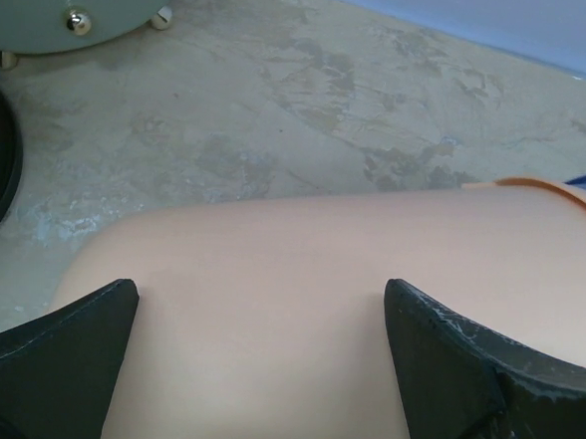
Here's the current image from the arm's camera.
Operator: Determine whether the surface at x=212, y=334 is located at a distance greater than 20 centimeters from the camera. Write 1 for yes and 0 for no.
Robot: 0
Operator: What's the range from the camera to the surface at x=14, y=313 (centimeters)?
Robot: 31.6 centimeters
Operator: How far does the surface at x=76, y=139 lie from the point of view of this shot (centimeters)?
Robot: 36.1 centimeters
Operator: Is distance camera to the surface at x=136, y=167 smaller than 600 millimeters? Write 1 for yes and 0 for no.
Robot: 1
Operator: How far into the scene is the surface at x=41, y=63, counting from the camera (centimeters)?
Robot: 37.7 centimeters
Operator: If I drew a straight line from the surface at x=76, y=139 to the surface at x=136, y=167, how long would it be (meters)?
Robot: 0.058 meters
